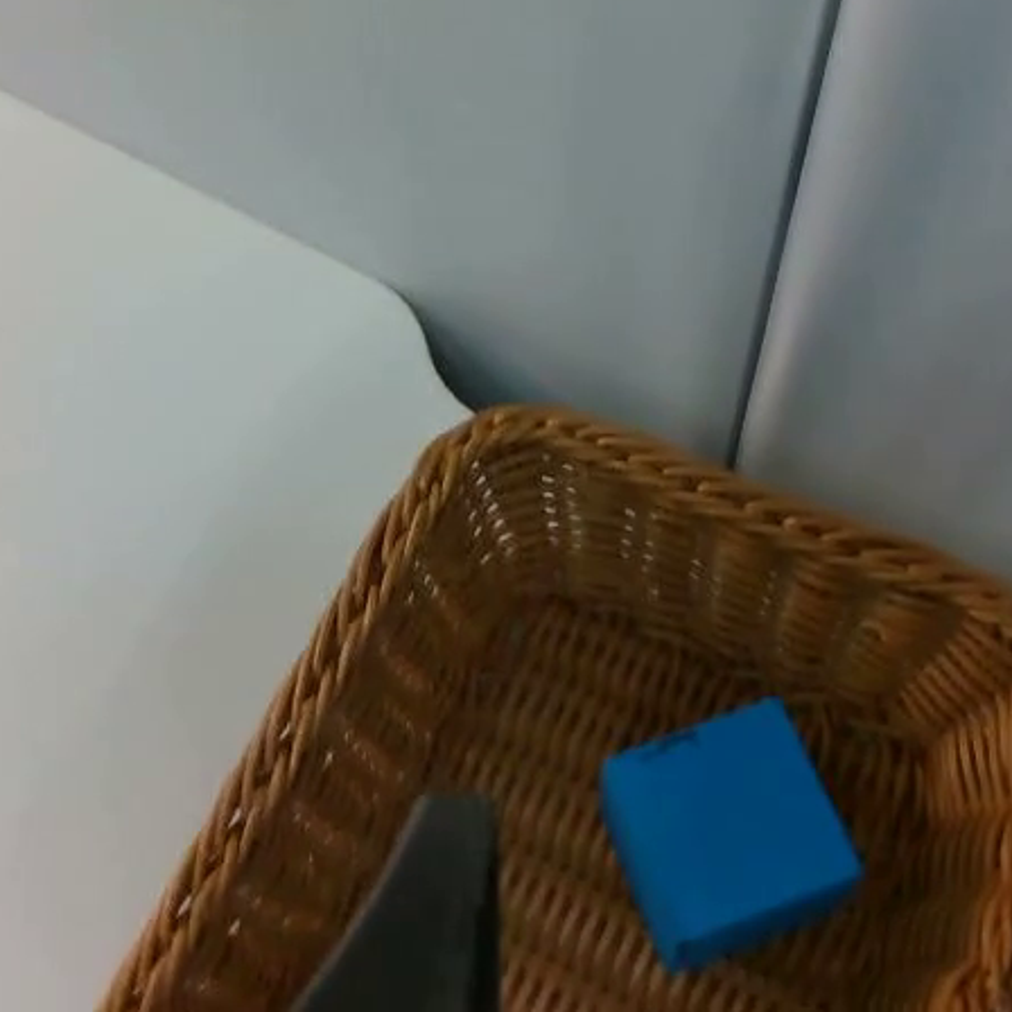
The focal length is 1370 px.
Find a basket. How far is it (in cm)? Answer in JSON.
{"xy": [572, 592], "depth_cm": 42.5}
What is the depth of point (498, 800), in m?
0.40
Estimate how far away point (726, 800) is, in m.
0.34
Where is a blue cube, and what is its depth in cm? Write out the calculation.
Position in the image: (728, 836)
Endpoints: (685, 731), (769, 933)
Size in the image = √((769 − 685)² + (933 − 731)²) = 219 px
True size ≈ 5.5 cm
Depth = focal length × true size / size in the image = 1370 × 5.5 / 219 = 34.4 cm
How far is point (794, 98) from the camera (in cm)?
31.5
